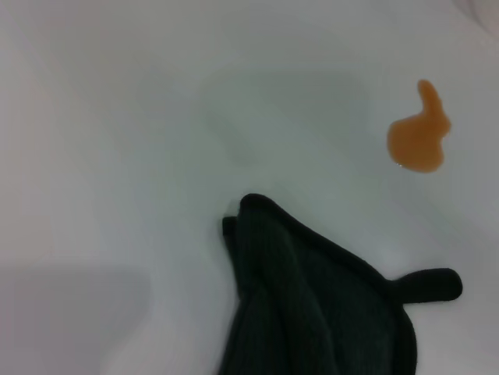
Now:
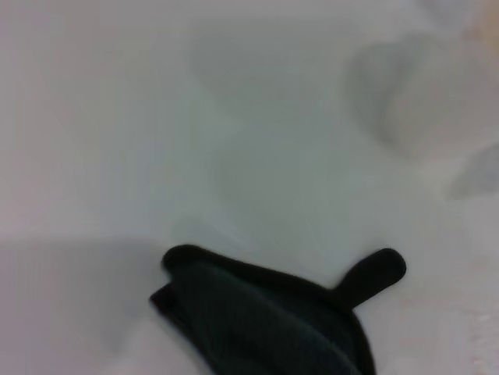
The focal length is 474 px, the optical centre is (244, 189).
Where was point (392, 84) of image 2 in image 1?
out of view
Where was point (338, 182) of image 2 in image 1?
[447, 35]
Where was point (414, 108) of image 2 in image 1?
out of view
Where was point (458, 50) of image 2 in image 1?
out of view
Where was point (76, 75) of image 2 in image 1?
out of view
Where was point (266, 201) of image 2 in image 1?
[397, 34]
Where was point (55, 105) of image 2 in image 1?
out of view
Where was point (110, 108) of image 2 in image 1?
out of view
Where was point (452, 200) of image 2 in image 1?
out of view
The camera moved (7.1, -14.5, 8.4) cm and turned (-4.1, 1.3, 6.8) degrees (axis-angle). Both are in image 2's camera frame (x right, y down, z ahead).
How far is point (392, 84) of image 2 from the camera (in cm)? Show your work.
Match in image 1: out of view, so can't triangulate
Depth ≈ 28.4 cm
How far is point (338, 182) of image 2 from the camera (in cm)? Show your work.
Match in image 1: (447, 35)
Lens distortion: small
Without the rotation = (447, 35) rotated by (4.1, -1.3, -6.8) degrees = (418, -25)
Shift in y = -25 - 182 = -207 px
Pixels from centre = -25 - 189 = -214 px
Depth = (focal length · move down - pixels from centre · move ahead) / shift = (474 · (-14.5) - (-214) · 8.4) / (-207) = (-6873 - (-1797.6)) / (-207) = -5075.4 / (-207) = 24.5 cm
